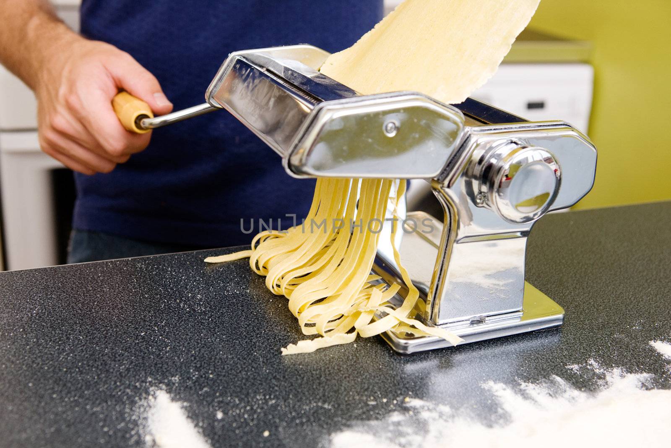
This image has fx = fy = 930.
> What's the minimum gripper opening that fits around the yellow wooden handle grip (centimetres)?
2.5 cm
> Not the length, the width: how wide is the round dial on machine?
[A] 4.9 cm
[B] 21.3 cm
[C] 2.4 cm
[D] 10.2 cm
A
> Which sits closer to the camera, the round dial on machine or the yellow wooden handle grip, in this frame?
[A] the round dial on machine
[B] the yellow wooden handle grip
A
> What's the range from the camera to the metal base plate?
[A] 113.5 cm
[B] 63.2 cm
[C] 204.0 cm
B
